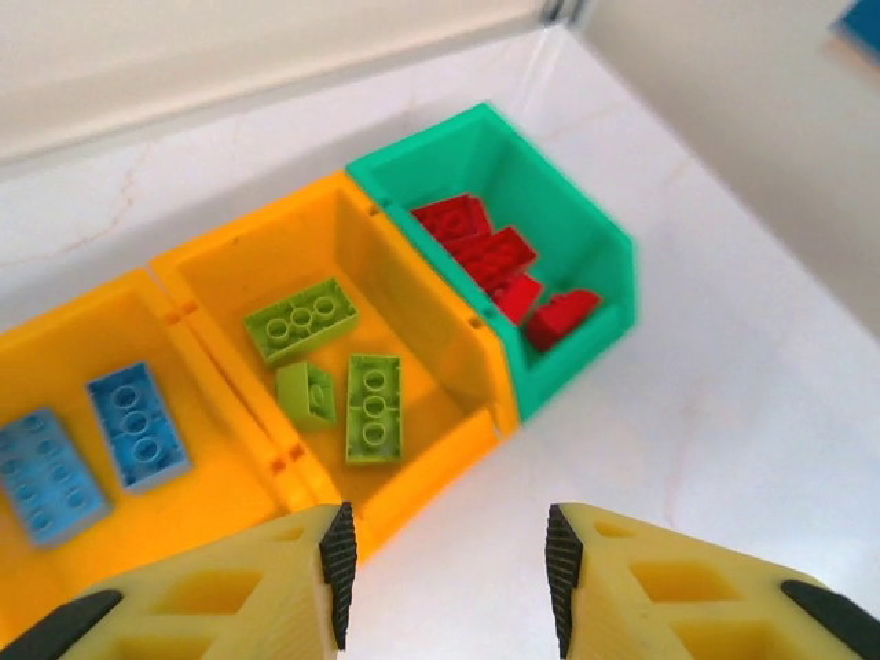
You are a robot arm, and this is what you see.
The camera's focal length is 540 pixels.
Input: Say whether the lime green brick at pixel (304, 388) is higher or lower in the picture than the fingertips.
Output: The lime green brick at pixel (304, 388) is higher in the picture.
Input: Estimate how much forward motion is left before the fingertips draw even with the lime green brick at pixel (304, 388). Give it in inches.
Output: Roughly 7.2 inches.
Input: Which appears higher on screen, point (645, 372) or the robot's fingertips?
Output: Point (645, 372) is higher in the photo.
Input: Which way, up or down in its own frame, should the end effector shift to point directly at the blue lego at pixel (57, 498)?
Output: Shift down.
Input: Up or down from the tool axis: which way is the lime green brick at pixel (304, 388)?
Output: You'd move down.
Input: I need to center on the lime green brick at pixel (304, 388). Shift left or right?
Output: Left, as far as I can tell.
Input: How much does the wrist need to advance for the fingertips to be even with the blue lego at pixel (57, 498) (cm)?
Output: Estimated 12.9 centimeters.
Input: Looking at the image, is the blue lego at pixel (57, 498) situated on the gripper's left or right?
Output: From what I can see, left.
